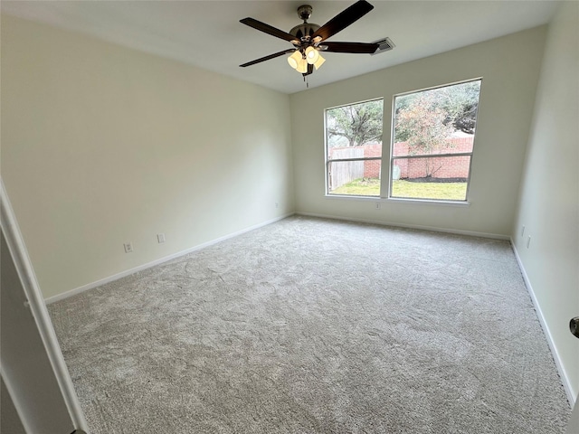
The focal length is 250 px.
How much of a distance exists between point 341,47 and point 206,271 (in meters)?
2.70

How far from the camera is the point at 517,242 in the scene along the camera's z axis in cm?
292

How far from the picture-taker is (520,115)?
3002 millimetres

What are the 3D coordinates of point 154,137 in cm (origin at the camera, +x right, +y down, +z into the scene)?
(-166, -97, 303)

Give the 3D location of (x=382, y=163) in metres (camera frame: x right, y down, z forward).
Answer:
(1.56, -0.90, 4.15)

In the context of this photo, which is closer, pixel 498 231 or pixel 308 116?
pixel 498 231

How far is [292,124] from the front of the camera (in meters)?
5.04

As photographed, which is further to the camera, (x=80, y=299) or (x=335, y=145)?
(x=335, y=145)

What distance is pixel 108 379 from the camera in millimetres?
1536

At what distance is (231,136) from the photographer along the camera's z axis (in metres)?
3.93

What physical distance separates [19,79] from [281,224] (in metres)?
3.65

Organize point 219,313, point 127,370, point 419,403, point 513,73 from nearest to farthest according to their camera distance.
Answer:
1. point 419,403
2. point 127,370
3. point 219,313
4. point 513,73

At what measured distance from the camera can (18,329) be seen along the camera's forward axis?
0.31 metres

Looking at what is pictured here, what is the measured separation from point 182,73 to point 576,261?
13.4 feet

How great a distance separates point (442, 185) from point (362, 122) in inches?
66.0

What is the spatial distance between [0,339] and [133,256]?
3.13m

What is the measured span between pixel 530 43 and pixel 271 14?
294 cm

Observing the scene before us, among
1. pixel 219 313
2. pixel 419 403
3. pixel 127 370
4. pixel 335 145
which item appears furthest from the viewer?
pixel 335 145

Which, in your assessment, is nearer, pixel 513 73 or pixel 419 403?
pixel 419 403

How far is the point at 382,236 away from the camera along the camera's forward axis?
12.4 ft

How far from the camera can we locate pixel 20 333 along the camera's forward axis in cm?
31

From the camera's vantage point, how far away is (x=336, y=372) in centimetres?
150

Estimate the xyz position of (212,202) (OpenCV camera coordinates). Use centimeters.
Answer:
(-119, -23, 379)
